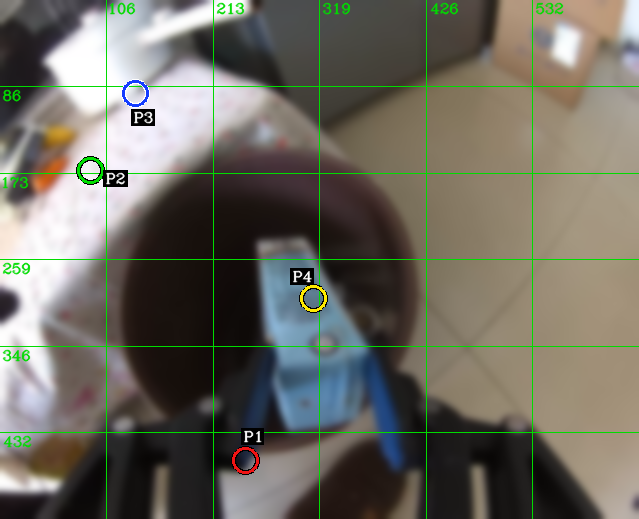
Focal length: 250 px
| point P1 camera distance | 0.06 meters |
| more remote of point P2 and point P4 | point P2 |
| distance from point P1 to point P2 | 0.45 meters |
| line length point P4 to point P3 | 0.50 meters |
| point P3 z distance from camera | 0.34 meters |
